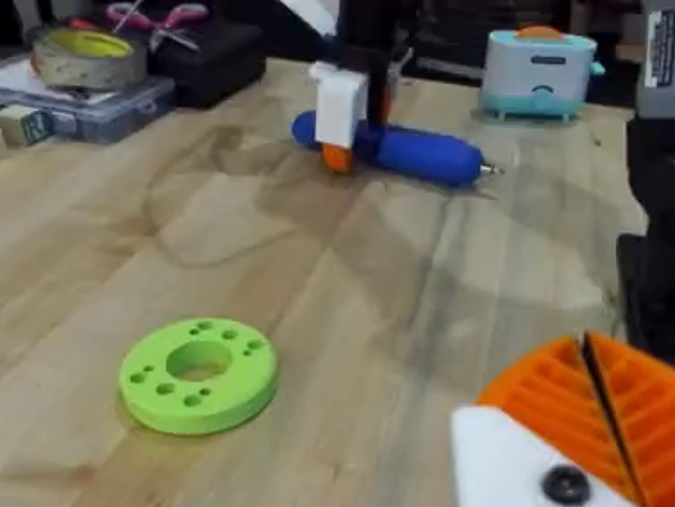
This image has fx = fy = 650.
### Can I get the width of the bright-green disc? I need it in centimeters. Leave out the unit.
8.6

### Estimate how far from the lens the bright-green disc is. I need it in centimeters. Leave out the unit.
40.3

